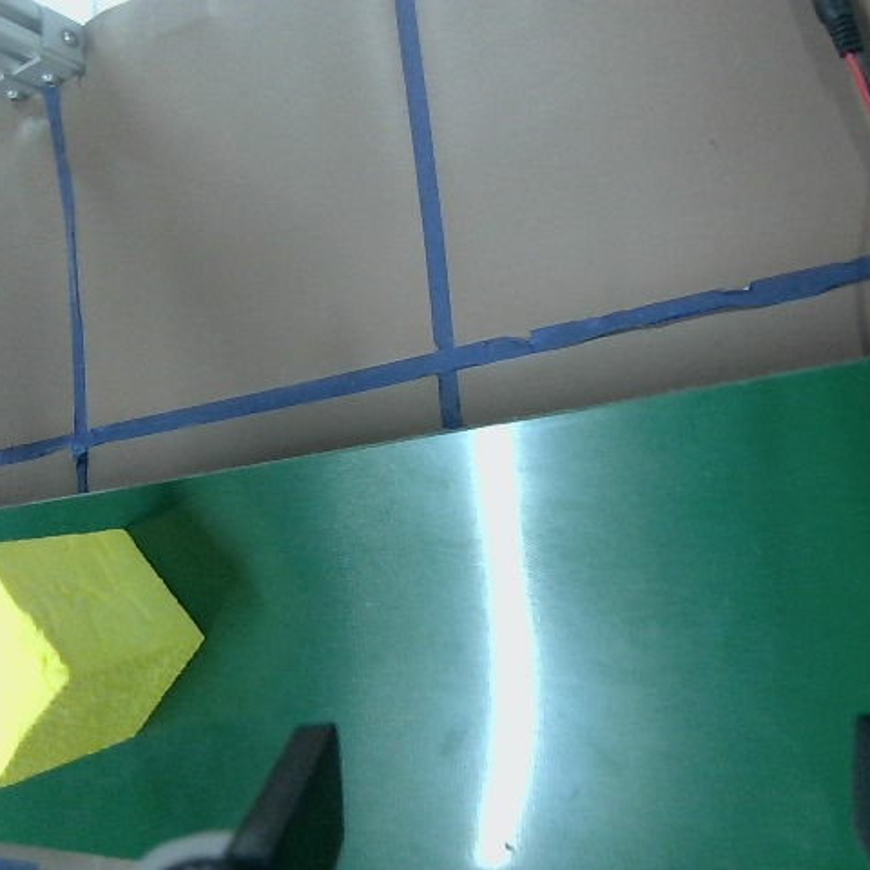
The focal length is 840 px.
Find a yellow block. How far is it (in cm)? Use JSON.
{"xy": [62, 651], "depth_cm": 28.2}
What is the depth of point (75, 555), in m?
0.32
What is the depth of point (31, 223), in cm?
50.0
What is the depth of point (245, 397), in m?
0.41
